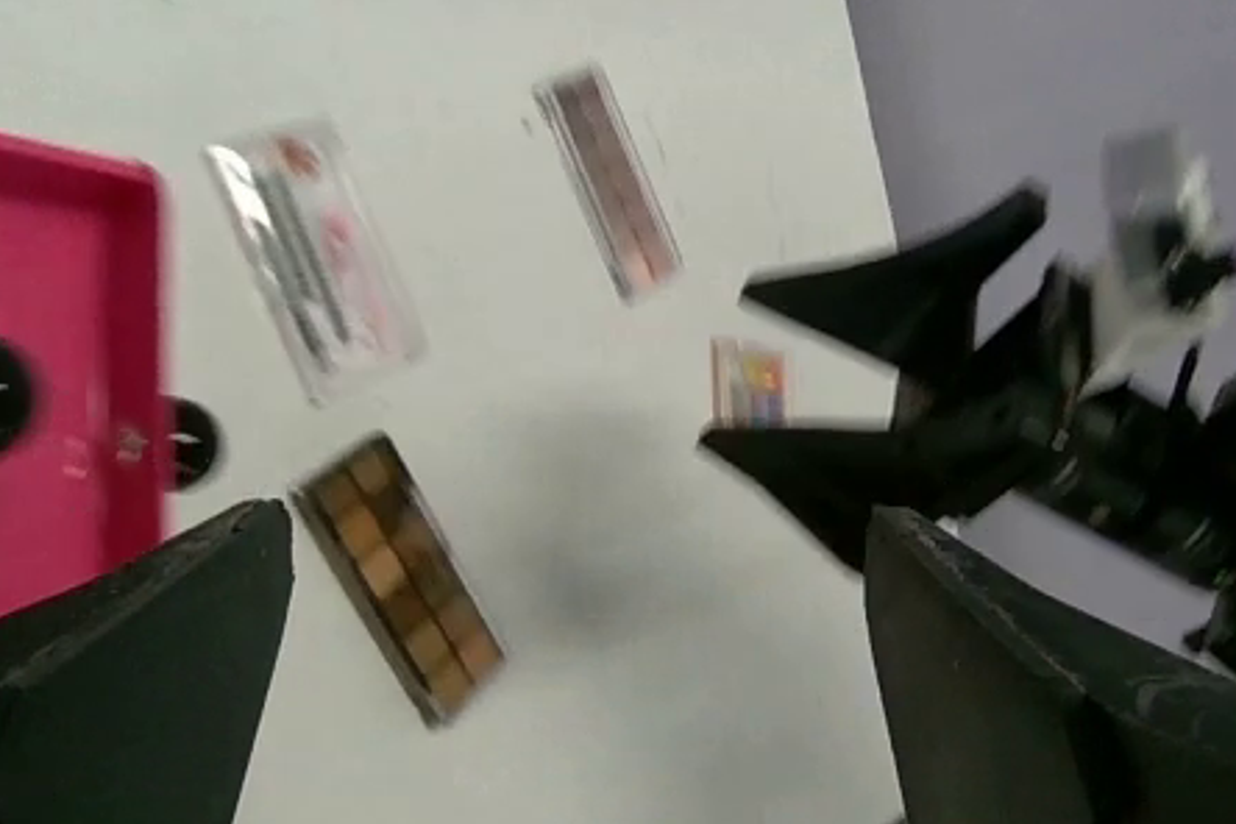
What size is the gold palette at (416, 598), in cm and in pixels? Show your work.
True size ≈ 12.8 cm
Edge pixels: (337, 463), (473, 696)
Size in the image = √((473 − 337)² + (696 − 463)²) = 270 px
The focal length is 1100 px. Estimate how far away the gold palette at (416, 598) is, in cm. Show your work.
Depth = focal length × true size / size in the image = 1100 × 12.8 / 270 = 52.1 cm
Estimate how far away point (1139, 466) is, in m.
0.388
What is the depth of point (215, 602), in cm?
12.3
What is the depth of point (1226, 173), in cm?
76.3
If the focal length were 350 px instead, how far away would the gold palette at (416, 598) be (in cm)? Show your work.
Depth = focal length × true size / size in the image = 350 × 12.8 / 270 = 16.6 cm
